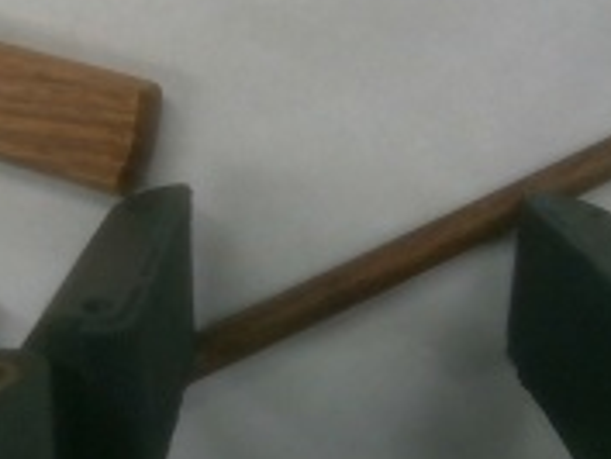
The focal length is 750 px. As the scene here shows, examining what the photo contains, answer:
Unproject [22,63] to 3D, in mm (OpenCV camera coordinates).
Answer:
(-38, -22, 99)

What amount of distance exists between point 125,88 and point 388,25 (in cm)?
3.8

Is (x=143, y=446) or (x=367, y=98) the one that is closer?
(x=143, y=446)

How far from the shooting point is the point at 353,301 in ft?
0.362

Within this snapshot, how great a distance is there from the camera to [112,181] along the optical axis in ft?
0.329

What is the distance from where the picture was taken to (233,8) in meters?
0.108

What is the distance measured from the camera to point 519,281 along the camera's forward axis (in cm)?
9.2

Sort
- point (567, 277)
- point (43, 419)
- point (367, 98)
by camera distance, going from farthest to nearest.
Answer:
1. point (367, 98)
2. point (567, 277)
3. point (43, 419)

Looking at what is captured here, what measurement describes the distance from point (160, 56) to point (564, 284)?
0.210ft

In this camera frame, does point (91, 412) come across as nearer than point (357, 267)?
Yes

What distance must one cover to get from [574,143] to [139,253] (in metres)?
0.066

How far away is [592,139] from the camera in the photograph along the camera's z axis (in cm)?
10.9

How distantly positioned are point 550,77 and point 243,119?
45 millimetres

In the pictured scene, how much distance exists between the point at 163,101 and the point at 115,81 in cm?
1.1

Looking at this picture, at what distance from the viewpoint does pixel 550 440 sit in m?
0.113

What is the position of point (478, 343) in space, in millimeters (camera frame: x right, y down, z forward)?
(25, 17, 112)

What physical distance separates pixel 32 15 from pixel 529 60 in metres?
0.073

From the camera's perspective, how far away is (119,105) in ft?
0.325

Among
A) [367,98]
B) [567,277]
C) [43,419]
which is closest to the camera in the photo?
[43,419]

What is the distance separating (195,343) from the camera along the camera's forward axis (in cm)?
11.0

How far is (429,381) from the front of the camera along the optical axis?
0.112 meters

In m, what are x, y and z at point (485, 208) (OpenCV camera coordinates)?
(0.026, -0.003, 0.109)

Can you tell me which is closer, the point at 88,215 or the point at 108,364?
the point at 108,364
